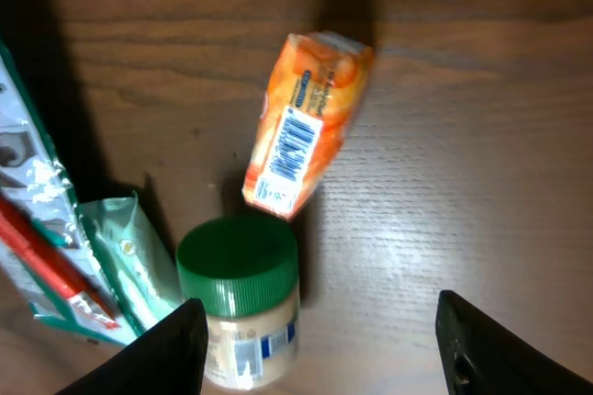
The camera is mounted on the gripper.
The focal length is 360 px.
<question>If a ripple spread out evenly in all directions from the camera, which object would it pass first, the orange packet @ (x=323, y=65) or the green-lidded jar @ (x=237, y=251)?
A: the orange packet B: the green-lidded jar</question>
<answer>A</answer>
<question>Suppose the image is rotated 180 degrees. Which of the orange packet @ (x=323, y=65) or the green-lidded jar @ (x=237, y=251) would end up nearer the bottom edge?
A: the orange packet B: the green-lidded jar</question>
<answer>A</answer>
<question>Would a stick that only spans the distance from the camera to the orange packet @ (x=323, y=65) be long enough to touch the green-lidded jar @ (x=237, y=251) from the camera?
A: no B: yes</question>
<answer>A</answer>
